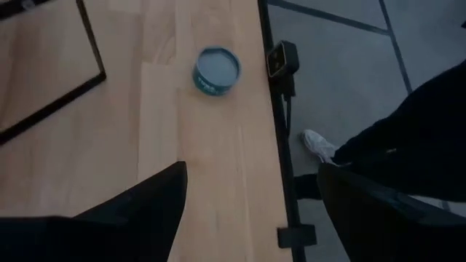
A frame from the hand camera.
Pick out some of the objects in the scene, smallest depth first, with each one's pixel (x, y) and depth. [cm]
1. teal round tin: [216, 70], 32.6 cm
2. white shoe: [314, 142], 139.3 cm

